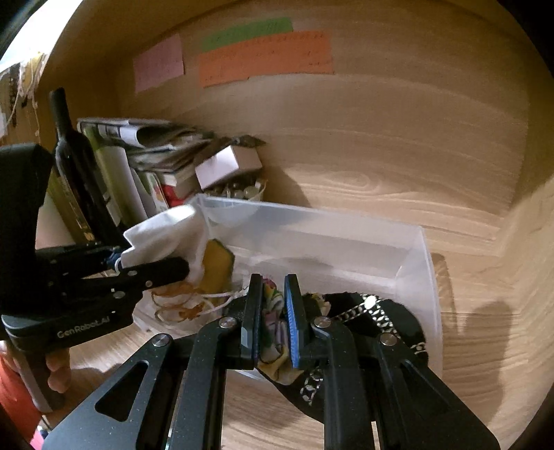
**What is the depth value of the spot @ [274, 324] in metres?**
approximately 0.090 m

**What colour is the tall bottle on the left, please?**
Very dark, almost black

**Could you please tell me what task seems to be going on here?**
Handling items in a bin

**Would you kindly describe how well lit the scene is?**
The scene is fairly well lit, with the main objects easy to see.

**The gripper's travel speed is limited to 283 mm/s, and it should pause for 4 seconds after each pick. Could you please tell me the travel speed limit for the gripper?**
The gripper's travel speed is limited to 283 mm/s.

**From the camera, how far is the bin @ [426, 276] in metres?**
approximately 0.128 m

**How far away from the viewer does the spot at pixel [184, 161] sit in metres?**
approximately 0.269 m

